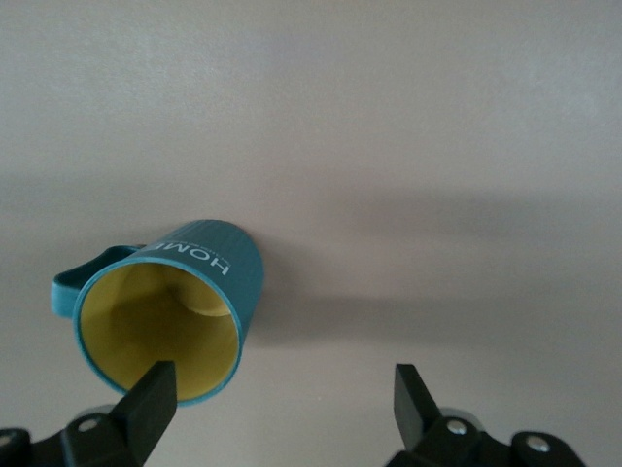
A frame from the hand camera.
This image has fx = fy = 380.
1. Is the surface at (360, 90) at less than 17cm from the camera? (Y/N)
N.
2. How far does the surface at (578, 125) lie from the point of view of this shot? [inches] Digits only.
10
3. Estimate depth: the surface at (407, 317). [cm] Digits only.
28
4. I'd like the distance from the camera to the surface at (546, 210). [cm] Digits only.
26
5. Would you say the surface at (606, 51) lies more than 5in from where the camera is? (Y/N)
Y.
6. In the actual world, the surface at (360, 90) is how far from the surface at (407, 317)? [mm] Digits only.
164
